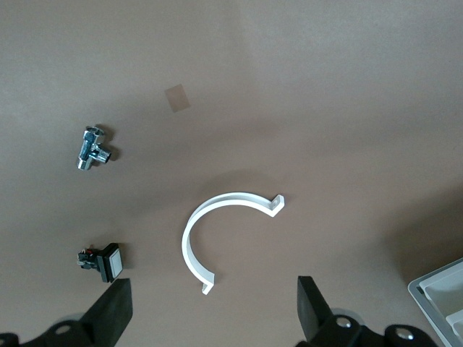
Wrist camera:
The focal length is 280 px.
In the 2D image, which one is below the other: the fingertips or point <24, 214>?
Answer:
The fingertips.
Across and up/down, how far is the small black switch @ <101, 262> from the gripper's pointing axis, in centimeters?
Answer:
Left: 18.3 centimeters / down: 8.4 centimeters.
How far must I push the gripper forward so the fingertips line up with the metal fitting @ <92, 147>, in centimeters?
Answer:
20.2 centimeters.
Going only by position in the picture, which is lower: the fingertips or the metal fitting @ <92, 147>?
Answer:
The fingertips.
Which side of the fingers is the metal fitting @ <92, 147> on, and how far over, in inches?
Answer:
Left: 6.7 inches.
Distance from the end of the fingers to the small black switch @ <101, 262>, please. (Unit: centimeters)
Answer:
31.0 centimeters.
